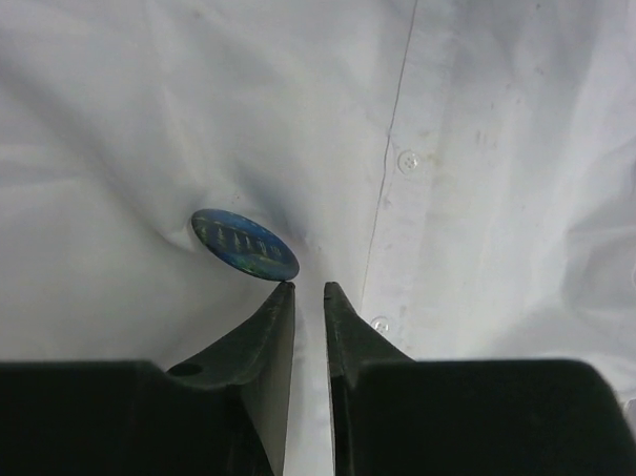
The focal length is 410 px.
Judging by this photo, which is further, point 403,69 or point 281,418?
point 403,69

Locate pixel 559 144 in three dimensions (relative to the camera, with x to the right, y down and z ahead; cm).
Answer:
(15.8, -6.1, 26.5)

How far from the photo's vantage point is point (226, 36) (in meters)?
0.149

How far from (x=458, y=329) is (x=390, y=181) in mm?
112

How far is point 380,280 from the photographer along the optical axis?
0.665ft

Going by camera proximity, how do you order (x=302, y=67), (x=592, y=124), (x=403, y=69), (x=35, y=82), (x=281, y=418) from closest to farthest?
(x=281, y=418)
(x=35, y=82)
(x=302, y=67)
(x=403, y=69)
(x=592, y=124)

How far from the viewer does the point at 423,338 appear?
0.740 ft

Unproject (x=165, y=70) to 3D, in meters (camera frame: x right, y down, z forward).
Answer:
(-0.053, -0.058, 0.142)

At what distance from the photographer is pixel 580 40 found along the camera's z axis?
249mm

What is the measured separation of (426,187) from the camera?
0.209 meters

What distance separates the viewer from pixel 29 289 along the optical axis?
5.32 inches

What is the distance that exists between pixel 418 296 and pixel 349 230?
0.061 meters

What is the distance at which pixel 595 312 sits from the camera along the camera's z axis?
0.942 ft

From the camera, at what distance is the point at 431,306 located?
0.746 feet

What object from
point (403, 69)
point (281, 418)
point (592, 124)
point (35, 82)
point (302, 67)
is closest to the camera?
point (281, 418)

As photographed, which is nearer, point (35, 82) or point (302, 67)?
point (35, 82)

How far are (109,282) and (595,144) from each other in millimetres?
315

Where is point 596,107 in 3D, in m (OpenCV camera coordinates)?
(0.190, -0.089, 0.275)

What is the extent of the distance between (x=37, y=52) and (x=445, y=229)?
0.627 ft

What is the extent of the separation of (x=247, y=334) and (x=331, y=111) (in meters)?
0.109

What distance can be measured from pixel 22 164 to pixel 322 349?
13.4cm

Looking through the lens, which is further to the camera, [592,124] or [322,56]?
[592,124]

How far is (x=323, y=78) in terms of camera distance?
16.8cm
